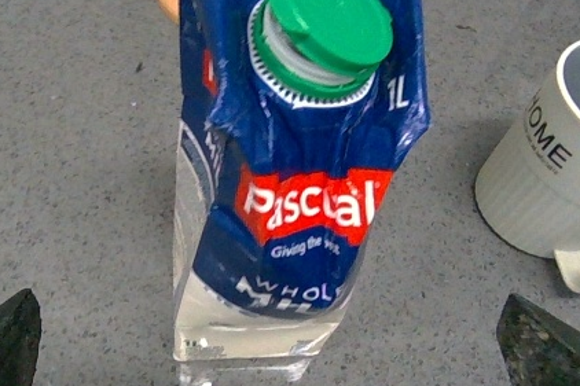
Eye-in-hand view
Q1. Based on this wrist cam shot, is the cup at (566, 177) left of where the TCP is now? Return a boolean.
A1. false

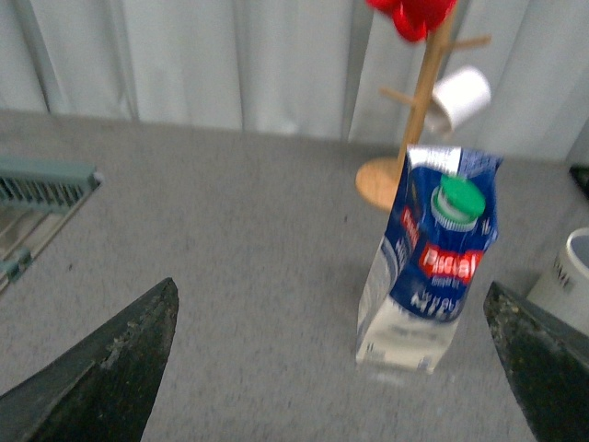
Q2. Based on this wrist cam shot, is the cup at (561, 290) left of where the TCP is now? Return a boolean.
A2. false

